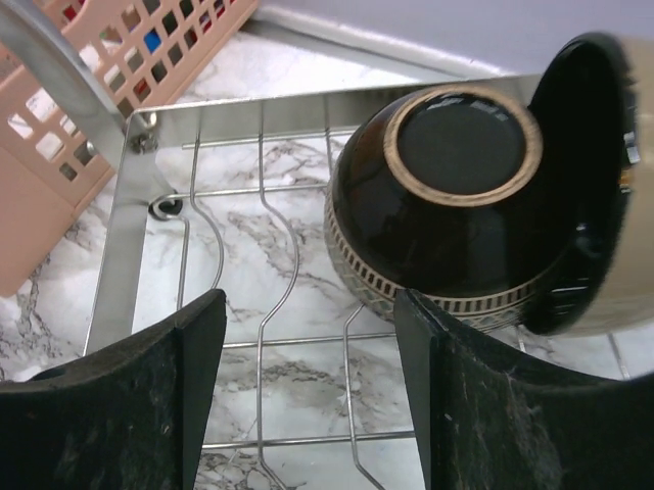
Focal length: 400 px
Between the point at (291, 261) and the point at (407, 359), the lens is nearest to the point at (407, 359).
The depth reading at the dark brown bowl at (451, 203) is 13.4 cm.
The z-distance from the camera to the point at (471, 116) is 14.9 cm.
